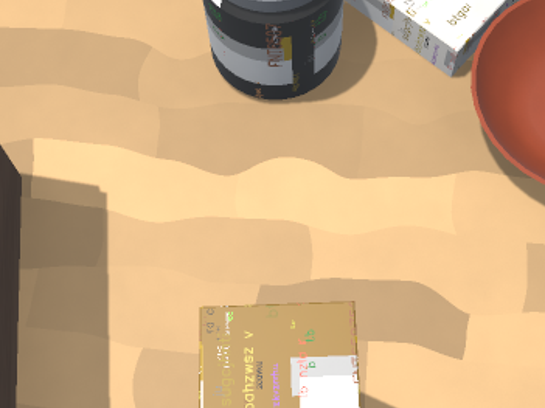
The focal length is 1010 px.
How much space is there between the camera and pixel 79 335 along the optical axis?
613mm

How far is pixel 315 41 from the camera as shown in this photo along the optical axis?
0.608 meters

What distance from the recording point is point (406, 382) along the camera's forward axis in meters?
0.596

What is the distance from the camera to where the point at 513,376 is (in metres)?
0.595

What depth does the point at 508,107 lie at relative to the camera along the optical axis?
65.2 centimetres

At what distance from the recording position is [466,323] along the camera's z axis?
0.608m

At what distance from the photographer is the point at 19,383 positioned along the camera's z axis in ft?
1.979

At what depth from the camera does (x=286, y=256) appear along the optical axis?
627 mm
